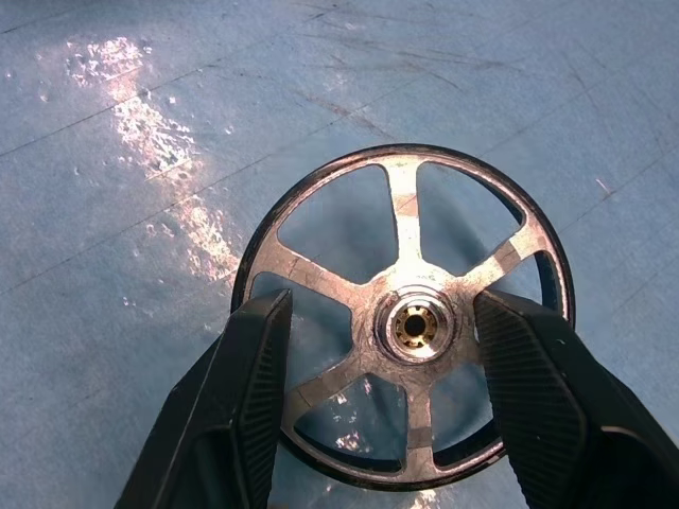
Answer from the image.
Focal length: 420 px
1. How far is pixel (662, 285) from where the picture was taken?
15.2 cm
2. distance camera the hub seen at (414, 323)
9.5 cm
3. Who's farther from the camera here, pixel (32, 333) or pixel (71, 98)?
Pixel (71, 98)
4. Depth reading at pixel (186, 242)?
12.3 cm
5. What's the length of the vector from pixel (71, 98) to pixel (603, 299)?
18.9 cm
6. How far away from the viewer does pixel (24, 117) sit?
12.6 cm
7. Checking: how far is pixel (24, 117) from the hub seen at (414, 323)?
13.0 cm
